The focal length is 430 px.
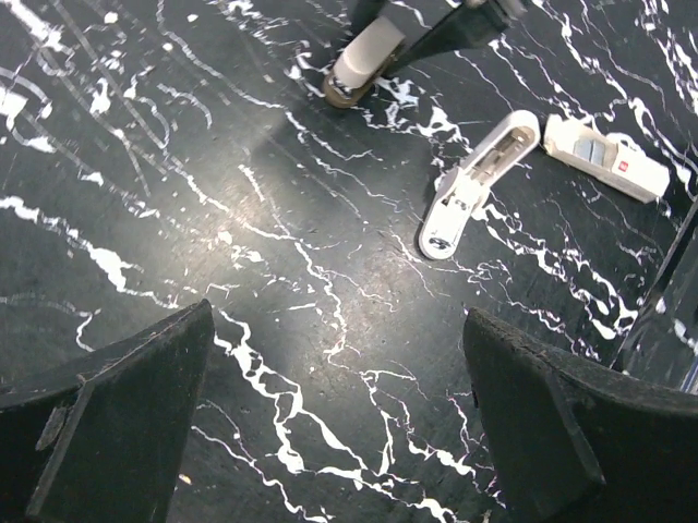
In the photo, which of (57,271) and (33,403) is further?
(57,271)

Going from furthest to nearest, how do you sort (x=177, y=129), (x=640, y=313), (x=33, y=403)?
(x=640, y=313), (x=177, y=129), (x=33, y=403)

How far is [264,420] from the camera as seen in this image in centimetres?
26.8

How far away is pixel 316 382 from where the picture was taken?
28.0cm

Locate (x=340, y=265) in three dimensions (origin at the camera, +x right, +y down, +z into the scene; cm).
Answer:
(0.0, 0.1, 29.2)

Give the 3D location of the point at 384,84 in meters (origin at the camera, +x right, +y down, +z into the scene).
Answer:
(0.032, -0.133, 0.314)

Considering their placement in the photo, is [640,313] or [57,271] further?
[640,313]

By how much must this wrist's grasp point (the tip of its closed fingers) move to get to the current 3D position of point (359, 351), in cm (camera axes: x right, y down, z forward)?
(1.4, 4.0, 14.1)

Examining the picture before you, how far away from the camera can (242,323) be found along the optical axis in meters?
0.270

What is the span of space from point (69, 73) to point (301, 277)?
7.36 inches

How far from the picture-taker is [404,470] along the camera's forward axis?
29.1 cm

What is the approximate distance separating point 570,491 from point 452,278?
242 millimetres

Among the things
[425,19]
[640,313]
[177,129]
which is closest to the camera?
[177,129]

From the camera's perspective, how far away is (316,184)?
0.958ft

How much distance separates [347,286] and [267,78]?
0.151m

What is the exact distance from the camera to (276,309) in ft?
0.907

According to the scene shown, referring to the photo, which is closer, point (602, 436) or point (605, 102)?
point (602, 436)

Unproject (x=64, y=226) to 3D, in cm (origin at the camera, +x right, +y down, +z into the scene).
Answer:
(-16.0, -2.2, 24.6)

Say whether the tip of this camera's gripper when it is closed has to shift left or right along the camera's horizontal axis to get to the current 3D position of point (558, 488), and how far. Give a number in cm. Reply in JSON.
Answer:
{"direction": "right", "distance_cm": 4.5}

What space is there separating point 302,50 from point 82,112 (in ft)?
0.486

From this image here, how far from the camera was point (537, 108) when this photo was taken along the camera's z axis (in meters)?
0.353

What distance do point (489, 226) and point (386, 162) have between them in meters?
0.094

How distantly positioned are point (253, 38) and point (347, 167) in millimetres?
107

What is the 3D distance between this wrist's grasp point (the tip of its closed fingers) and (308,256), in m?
0.140

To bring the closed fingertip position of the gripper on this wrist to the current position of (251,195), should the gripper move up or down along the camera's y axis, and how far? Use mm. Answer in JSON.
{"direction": "up", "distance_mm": 64}

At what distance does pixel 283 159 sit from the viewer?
11.30 inches

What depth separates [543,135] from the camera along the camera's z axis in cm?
35.2
